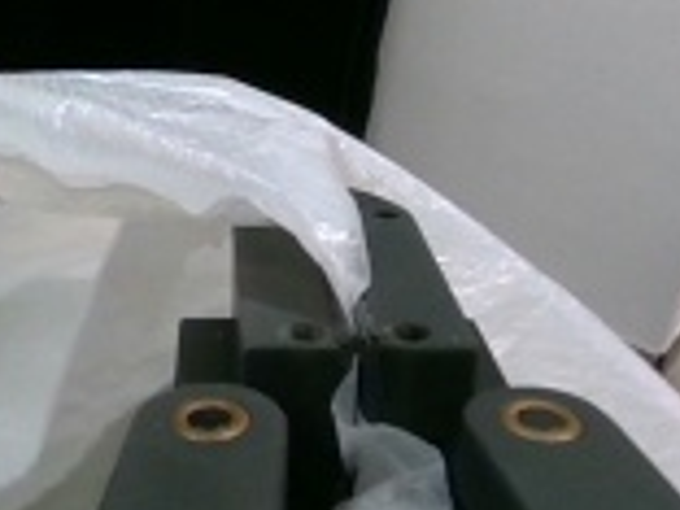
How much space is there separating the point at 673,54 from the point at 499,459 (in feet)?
5.916

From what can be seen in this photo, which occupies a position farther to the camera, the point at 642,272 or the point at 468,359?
the point at 642,272

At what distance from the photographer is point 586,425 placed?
7.4 centimetres

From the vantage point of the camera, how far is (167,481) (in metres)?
0.065

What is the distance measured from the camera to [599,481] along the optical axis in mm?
68

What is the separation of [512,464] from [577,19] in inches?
72.16

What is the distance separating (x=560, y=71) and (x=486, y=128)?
18.8cm

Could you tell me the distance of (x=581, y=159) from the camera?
73.72 inches

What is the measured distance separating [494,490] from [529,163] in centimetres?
190.4

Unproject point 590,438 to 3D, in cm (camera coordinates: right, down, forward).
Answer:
(1.8, 1.3, 7.3)

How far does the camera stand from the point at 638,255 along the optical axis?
1877 mm

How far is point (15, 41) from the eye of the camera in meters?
1.390

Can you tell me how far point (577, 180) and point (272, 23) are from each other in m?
0.676

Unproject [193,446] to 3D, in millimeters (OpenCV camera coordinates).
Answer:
(-11, 14, 69)

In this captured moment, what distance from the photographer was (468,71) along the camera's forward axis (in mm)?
1928

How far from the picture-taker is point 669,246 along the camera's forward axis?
6.050 ft

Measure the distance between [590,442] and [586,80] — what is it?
183.5 cm

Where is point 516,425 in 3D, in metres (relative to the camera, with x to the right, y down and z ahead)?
(0.013, 0.013, 0.074)

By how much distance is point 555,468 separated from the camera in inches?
2.72
